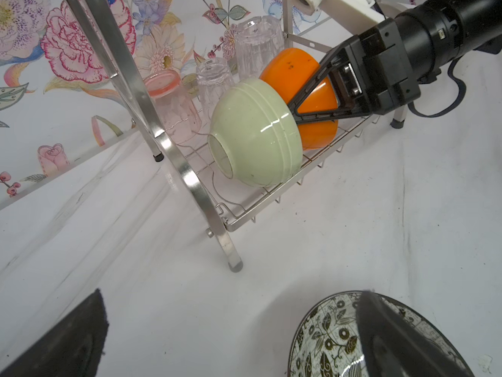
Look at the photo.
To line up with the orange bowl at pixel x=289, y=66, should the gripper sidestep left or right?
Right

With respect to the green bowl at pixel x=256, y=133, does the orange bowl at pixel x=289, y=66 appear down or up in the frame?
Up

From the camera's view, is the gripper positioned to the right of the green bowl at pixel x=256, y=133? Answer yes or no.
No

